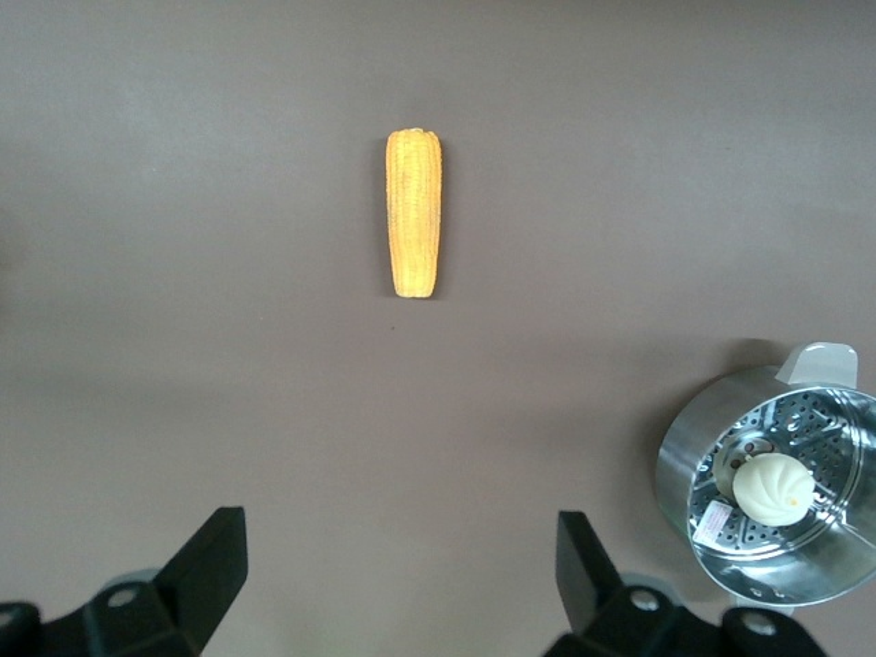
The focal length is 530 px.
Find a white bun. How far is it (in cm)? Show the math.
Position in the image: (772, 489)
Opposite edges: (774, 453), (774, 526)
Size in the image = 526 - 453 = 73 px
Real size: about 7.6 cm
Distance = focal length * real size / size in the image = 530 * 7.6 / 73 = 55.2 cm
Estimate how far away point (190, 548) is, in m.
0.12
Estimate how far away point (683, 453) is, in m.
0.54
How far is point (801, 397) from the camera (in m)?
0.57
